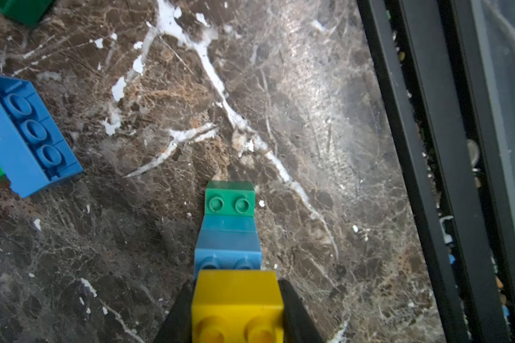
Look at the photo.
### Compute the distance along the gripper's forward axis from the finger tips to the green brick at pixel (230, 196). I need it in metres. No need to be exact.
0.05

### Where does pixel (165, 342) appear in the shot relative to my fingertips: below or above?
Below.

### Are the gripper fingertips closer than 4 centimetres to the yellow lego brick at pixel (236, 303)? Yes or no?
Yes.

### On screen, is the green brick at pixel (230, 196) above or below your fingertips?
Above.

